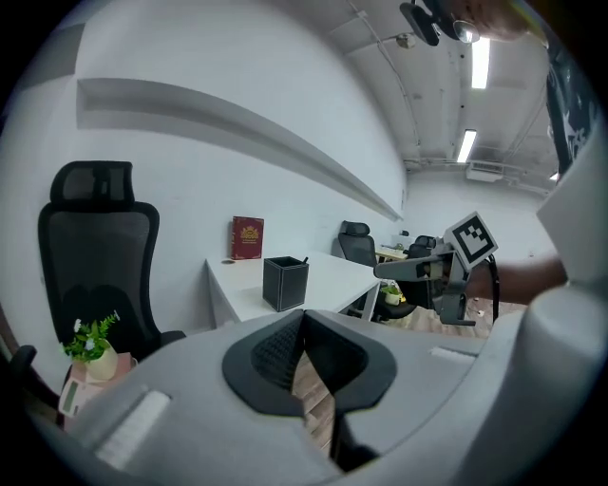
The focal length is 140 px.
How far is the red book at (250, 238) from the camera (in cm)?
70.9
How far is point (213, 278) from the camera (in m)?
0.506
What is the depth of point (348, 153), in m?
1.114
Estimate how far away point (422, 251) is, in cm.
165.2
